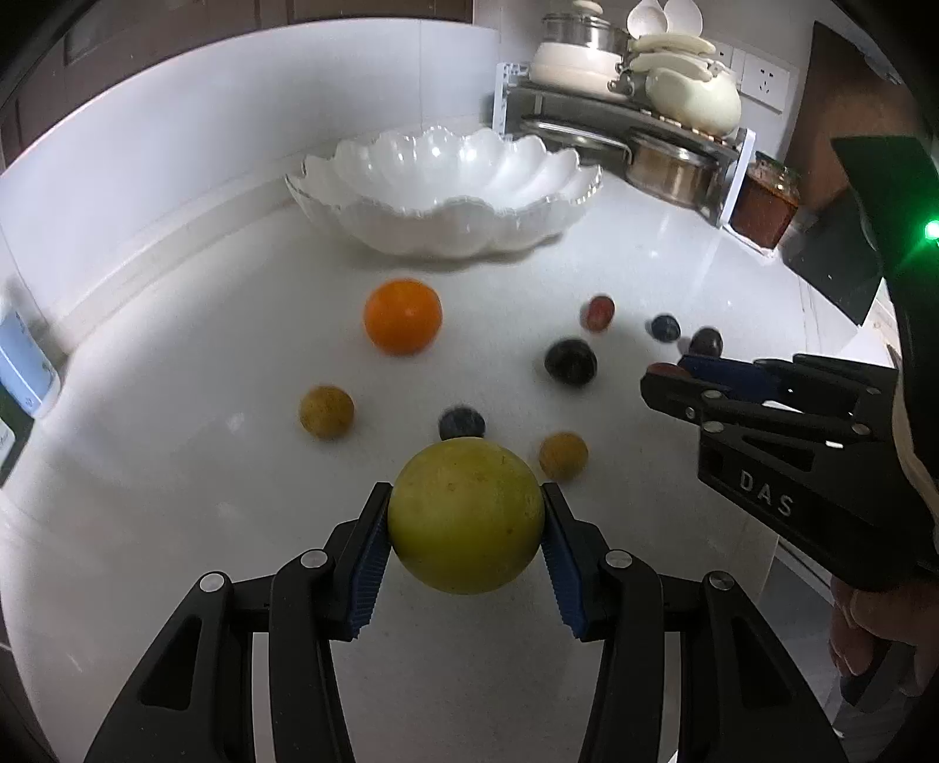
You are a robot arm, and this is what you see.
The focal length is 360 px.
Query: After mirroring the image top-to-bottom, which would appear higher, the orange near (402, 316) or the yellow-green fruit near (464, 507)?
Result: the yellow-green fruit
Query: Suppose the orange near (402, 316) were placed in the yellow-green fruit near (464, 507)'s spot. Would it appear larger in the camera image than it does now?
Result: yes
